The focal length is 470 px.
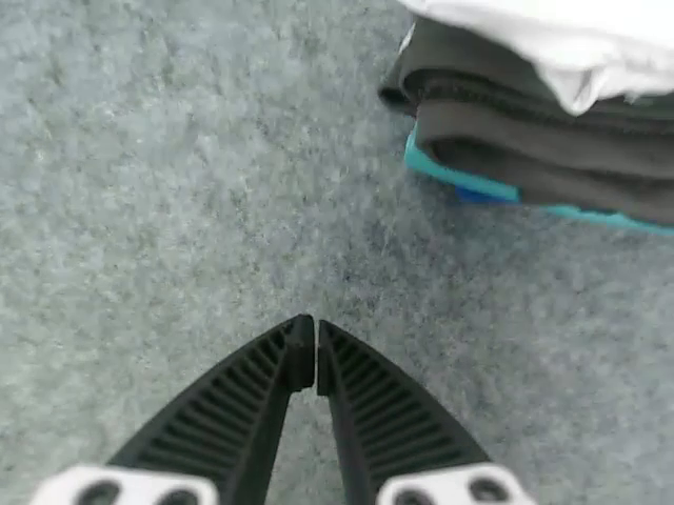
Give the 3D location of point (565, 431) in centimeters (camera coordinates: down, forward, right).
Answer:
(6.1, 16.2, 7.4)

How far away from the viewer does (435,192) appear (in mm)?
176

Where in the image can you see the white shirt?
(558, 37)

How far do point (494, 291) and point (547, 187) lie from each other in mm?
51

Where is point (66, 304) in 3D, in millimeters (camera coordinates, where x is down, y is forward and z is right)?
(18, 170, -100)

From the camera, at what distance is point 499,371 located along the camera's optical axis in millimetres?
166

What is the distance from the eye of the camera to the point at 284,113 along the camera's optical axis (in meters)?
0.181

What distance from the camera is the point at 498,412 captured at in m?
0.163

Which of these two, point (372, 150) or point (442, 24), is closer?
point (442, 24)

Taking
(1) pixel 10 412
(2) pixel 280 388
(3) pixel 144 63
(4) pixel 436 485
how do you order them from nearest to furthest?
(4) pixel 436 485
(2) pixel 280 388
(1) pixel 10 412
(3) pixel 144 63

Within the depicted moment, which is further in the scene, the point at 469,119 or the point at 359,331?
the point at 359,331

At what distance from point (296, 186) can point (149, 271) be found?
61 mm

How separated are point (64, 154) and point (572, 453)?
21.0 cm

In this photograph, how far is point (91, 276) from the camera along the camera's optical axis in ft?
0.562

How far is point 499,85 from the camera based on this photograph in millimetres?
122

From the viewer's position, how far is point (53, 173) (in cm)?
17.7

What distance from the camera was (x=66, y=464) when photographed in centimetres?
16.1
